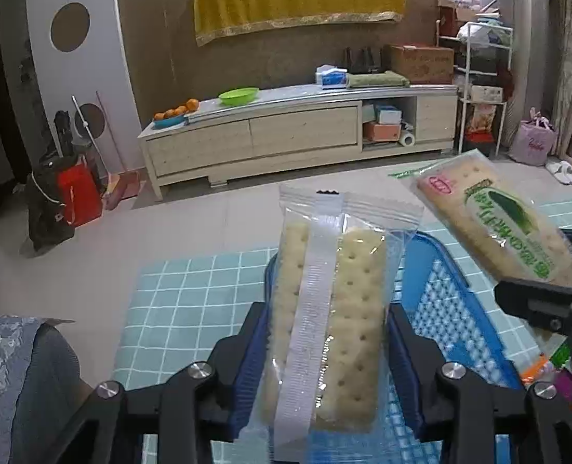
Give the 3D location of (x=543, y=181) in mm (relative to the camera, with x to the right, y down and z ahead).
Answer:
(1430, -284, 1346)

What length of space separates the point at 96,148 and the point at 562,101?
9.558ft

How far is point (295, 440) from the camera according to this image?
0.092 metres

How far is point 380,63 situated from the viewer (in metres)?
1.603

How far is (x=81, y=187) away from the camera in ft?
4.860

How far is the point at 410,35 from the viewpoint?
5.021ft

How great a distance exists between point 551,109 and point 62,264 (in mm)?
2978

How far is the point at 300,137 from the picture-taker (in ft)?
5.009

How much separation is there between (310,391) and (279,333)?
0.024 m

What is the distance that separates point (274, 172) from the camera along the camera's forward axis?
162.8 cm

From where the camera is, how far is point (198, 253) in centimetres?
124.6

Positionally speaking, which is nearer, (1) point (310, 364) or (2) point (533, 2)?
(1) point (310, 364)

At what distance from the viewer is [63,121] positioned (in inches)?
57.71

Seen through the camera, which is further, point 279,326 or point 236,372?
point 279,326

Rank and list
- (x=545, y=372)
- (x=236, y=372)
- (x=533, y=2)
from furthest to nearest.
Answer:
(x=533, y=2) → (x=545, y=372) → (x=236, y=372)

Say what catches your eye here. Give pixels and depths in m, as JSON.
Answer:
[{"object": "white seam strip", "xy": [313, 321], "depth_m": 0.108}, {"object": "blue perforated plastic basket", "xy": [454, 333], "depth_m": 0.249}]

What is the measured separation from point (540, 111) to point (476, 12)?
0.757 metres

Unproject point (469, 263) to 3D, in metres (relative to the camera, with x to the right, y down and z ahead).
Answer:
(0.276, 0.049, 0.424)
